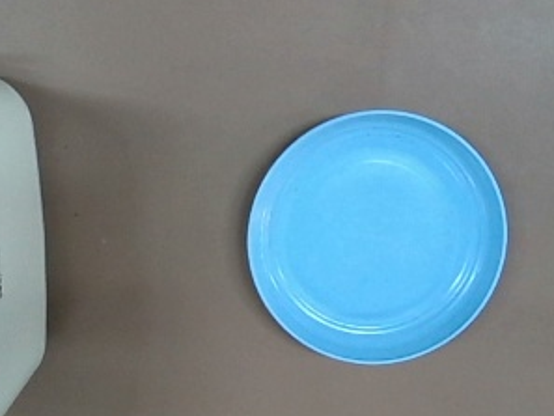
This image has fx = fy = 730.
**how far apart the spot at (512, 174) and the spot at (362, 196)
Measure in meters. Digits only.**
0.120

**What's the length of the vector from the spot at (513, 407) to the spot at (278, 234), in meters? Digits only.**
0.249

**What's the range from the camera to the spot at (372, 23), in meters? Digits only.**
0.548

